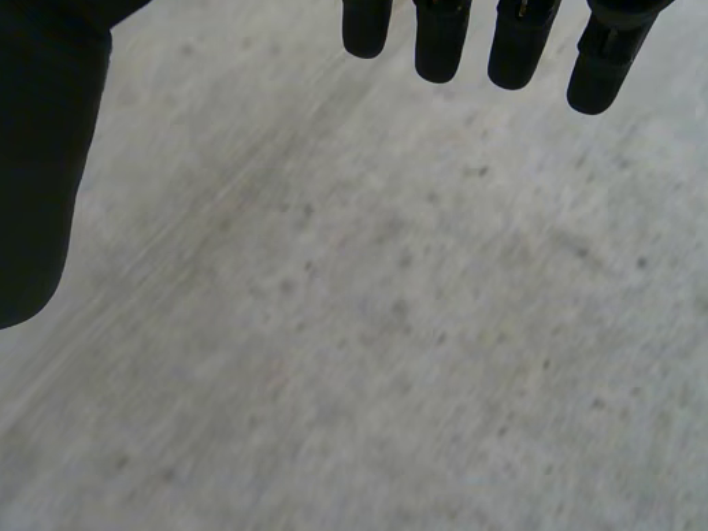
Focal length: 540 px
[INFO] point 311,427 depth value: 0.457 meters.
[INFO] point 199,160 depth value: 0.522 meters.
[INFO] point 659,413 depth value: 0.495 meters.
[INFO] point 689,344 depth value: 0.520 meters.
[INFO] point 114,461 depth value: 0.431 meters.
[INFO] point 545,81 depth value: 0.599 meters.
